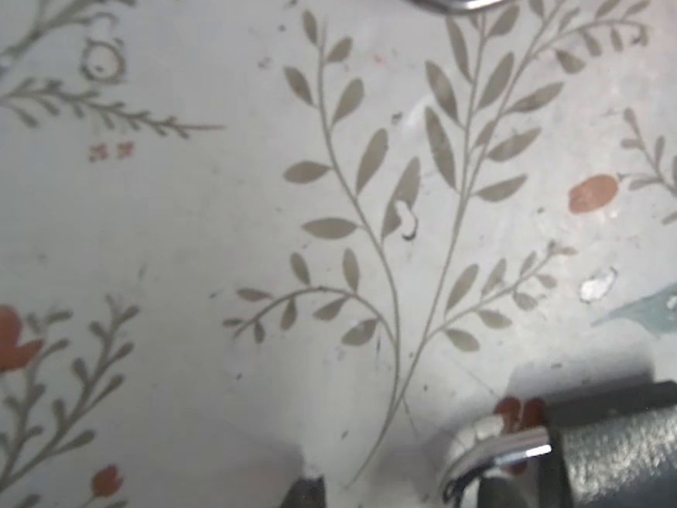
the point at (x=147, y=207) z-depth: 3.4 inches
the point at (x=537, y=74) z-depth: 3.2 inches
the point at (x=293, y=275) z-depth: 3.6 inches
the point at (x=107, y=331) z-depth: 3.7 inches
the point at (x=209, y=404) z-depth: 3.9 inches
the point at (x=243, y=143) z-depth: 3.3 inches
